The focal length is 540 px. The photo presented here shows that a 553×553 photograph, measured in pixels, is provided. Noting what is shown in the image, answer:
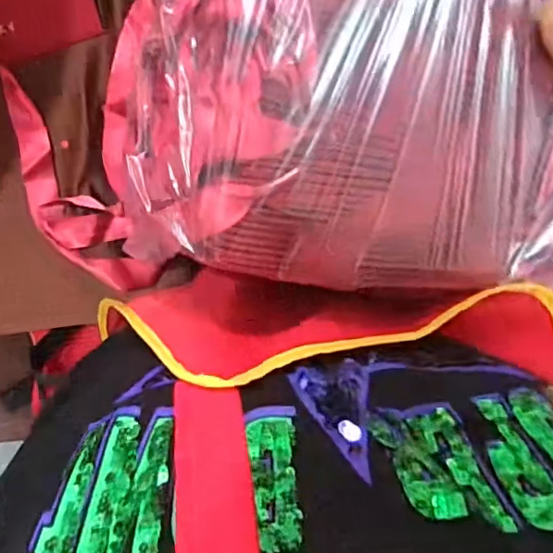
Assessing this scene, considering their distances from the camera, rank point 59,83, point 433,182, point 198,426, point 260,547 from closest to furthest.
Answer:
point 260,547 → point 198,426 → point 433,182 → point 59,83

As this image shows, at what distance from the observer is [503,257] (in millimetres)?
272

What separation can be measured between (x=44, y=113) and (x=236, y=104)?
6.83 inches

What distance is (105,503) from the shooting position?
7.31 inches

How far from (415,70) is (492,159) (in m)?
0.055

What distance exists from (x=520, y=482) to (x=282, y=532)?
0.082m

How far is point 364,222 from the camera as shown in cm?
24.8

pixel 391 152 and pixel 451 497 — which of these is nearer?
pixel 451 497

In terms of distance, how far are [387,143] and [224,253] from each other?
0.084 meters

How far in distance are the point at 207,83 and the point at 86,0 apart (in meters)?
0.154

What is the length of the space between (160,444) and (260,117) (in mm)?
129

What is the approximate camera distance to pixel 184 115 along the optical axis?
0.738 feet

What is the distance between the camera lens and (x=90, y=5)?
0.306 m

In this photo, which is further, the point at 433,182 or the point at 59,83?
the point at 59,83

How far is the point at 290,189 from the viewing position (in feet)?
0.754

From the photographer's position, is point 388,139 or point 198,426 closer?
point 198,426

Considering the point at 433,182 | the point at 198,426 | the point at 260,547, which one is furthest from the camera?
the point at 433,182

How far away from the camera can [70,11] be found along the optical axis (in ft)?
0.994

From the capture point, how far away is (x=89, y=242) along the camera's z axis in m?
0.336

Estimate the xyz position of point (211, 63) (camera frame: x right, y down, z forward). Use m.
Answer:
(-0.027, -0.089, 0.215)

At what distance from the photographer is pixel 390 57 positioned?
8.86 inches

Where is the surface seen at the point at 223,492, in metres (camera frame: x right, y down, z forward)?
(-0.019, 0.068, 0.186)

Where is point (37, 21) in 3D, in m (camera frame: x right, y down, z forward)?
(-0.147, -0.158, 0.298)
